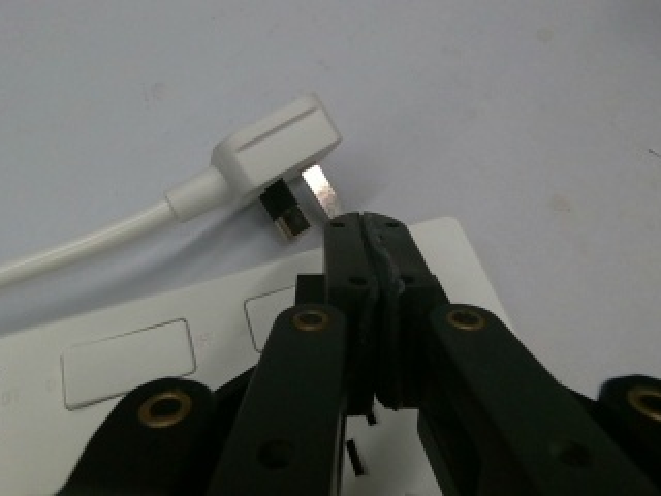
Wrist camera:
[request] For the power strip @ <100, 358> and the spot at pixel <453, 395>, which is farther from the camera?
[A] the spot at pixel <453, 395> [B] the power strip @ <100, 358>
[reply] B
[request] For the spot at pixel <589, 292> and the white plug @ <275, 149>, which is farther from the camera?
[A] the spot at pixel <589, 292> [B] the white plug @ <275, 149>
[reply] A
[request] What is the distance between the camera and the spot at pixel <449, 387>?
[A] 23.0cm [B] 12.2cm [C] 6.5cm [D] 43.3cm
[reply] C
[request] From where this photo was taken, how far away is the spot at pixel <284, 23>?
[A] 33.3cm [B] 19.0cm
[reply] B
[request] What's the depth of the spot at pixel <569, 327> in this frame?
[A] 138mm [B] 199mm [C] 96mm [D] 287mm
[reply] A
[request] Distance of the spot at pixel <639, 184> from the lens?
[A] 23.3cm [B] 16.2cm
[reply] B
